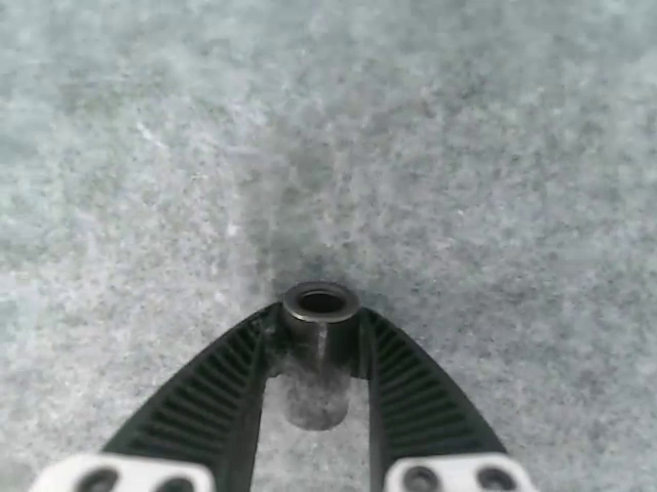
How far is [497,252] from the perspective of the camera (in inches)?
4.91

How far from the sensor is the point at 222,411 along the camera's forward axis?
0.091m

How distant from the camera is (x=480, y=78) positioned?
0.386ft

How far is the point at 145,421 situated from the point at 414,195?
3.22 inches

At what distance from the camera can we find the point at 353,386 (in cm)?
13.1

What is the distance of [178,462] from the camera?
7.7cm

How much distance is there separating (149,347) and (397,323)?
0.073 meters

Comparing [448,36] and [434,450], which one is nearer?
[434,450]

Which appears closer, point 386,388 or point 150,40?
point 386,388

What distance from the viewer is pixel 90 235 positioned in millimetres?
132

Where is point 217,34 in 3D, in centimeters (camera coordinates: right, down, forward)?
(-3.1, -5.5, 12.0)

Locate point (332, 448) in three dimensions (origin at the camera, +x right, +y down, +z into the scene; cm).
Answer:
(-0.2, 5.9, 13.6)

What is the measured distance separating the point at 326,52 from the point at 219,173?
43 mm

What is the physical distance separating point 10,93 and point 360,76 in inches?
3.79

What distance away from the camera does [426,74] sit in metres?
0.118

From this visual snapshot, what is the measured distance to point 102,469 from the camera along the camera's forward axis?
73mm

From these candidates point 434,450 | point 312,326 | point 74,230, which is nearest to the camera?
point 434,450

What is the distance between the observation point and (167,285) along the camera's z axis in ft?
0.434

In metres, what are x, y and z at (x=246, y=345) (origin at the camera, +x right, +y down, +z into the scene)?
(-0.022, 0.024, 0.110)

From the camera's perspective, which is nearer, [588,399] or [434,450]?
[434,450]

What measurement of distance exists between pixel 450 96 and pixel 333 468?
0.361ft

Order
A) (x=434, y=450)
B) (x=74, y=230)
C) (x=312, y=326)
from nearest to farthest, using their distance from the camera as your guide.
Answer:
(x=434, y=450)
(x=312, y=326)
(x=74, y=230)
